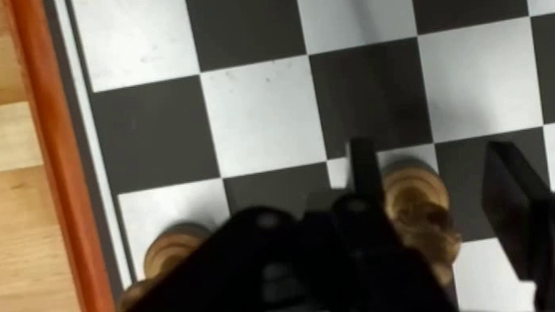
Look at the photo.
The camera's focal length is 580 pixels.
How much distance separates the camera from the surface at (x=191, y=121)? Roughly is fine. Approx. 221 mm
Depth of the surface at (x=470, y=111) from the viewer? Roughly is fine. Approx. 207 mm
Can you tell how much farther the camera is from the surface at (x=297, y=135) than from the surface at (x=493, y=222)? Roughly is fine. Approx. 57 mm
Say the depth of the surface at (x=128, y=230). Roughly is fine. Approx. 235 mm
